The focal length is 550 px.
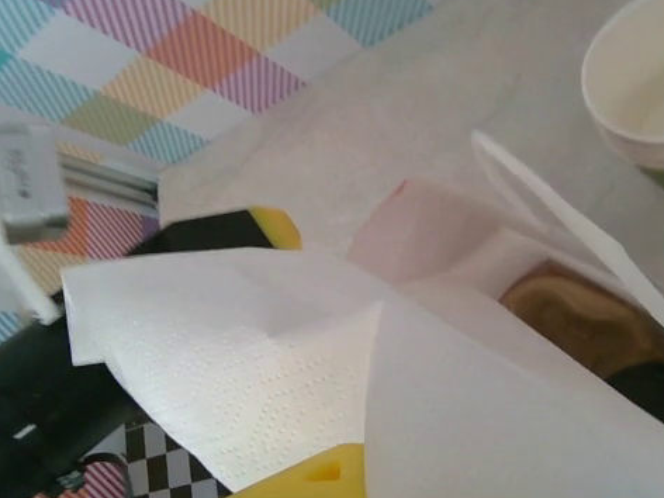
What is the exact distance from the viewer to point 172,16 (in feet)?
1.819

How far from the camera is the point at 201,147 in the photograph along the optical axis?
785 mm

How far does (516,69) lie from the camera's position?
506mm

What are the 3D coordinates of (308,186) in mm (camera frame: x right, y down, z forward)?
(-26, -72, 643)

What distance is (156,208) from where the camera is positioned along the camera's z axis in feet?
2.884

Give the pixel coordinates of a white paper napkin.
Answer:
[272,349]

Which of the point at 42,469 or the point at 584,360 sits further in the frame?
the point at 584,360

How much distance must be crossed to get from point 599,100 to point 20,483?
0.332 meters

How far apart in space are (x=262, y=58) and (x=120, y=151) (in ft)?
0.876

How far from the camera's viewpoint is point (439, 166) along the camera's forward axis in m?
0.538

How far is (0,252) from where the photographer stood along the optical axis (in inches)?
8.30

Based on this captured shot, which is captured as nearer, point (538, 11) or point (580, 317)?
point (580, 317)

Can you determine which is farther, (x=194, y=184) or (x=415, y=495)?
(x=194, y=184)

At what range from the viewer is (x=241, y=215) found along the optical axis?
8.69 inches

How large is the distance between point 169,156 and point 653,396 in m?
0.689

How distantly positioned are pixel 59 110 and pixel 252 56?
24.4 cm

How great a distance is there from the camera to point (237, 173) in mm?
726

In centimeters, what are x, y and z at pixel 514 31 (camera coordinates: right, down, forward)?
(17.1, -20.4, 51.4)
